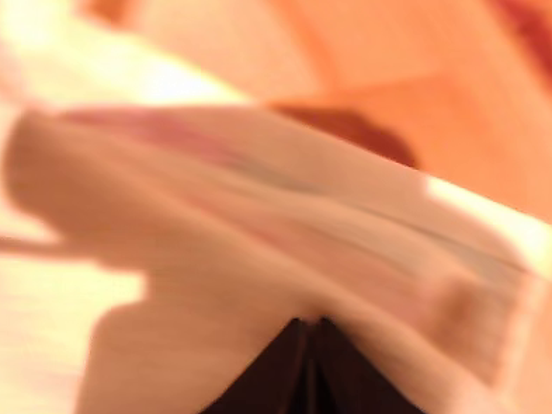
The depth at point (x=406, y=228) is 15.2 cm.
The depth at point (x=450, y=202) is 15.2 cm.
distance from point (x=450, y=202) to point (x=375, y=125) is roughly 2.6 cm
Measured from the camera, point (x=273, y=75) is 16.2 cm away.
